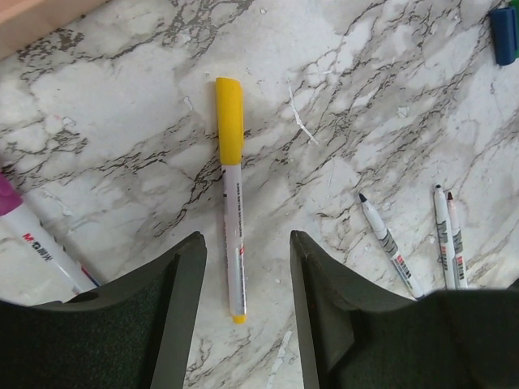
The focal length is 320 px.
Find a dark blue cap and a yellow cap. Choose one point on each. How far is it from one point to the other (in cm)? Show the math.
Dark blue cap: at (503, 18), depth ~ 22.2 cm
Yellow cap: at (229, 95), depth ~ 15.1 cm
Offset in the image plane ~ 20.1 cm
Depth offset = 22.2 - 15.1 = 7.1 cm
Total distance = sqrt(offset in the image plane**2 + depth offset**2) = sqrt(20.1**2 + 7.1**2) = 21.3 cm
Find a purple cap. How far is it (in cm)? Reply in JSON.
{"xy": [11, 200], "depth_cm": 12.5}
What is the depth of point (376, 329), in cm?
4.8
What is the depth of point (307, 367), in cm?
9.9
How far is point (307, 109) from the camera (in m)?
0.18
